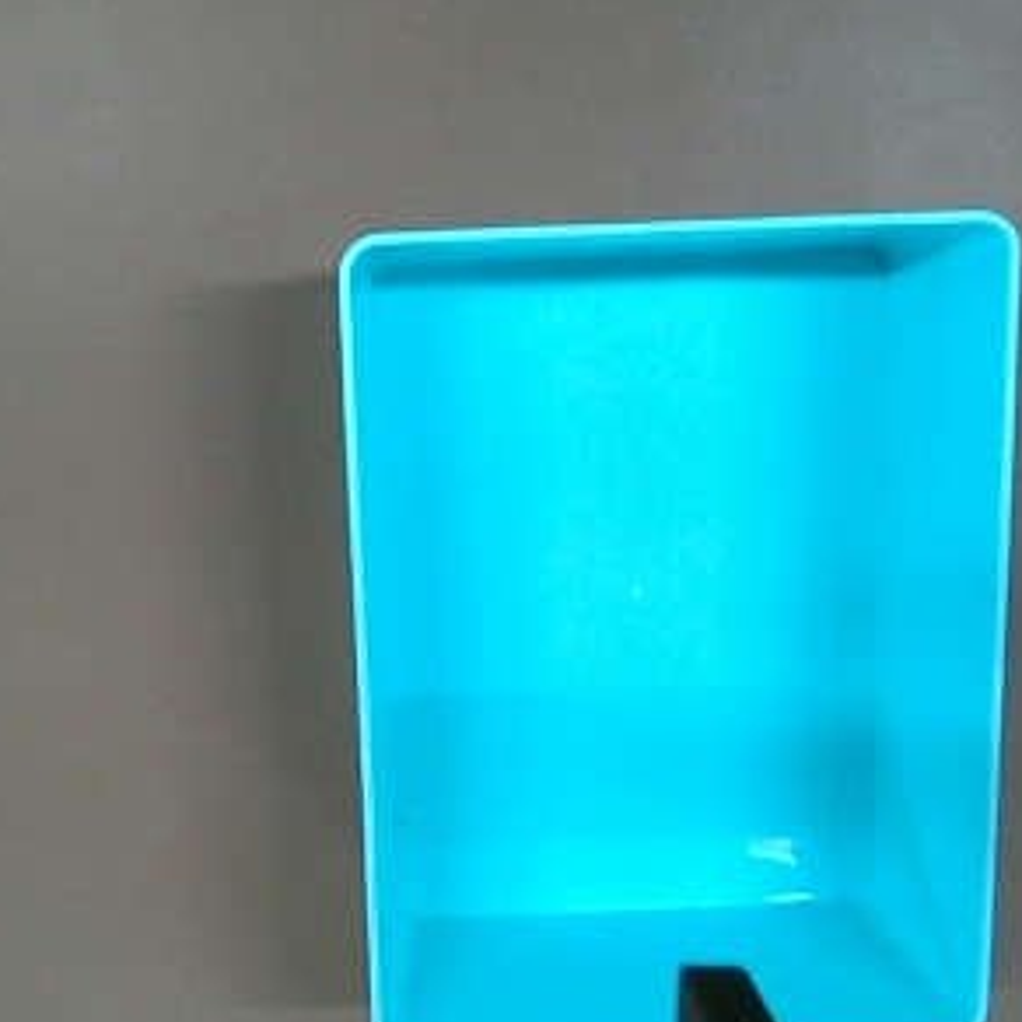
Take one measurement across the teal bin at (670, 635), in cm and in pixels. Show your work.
Actual size ≈ 26.4 cm
Edge pixels: (358, 651), (1005, 628)
Size in the image = √((1005 - 358)² + (651 - 628)²) = 647 px
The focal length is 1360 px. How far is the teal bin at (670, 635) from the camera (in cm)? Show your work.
Distance from the camera = focal length × actual size / size in the image = 1360 × 26.4 / 647 = 55.5 cm
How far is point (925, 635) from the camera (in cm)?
55.6
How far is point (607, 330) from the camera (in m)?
0.580
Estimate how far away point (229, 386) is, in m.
0.583
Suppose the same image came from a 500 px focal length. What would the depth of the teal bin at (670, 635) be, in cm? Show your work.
Distance from the camera = focal length × actual size / size in the image = 500 × 26.4 / 647 = 20.4 cm
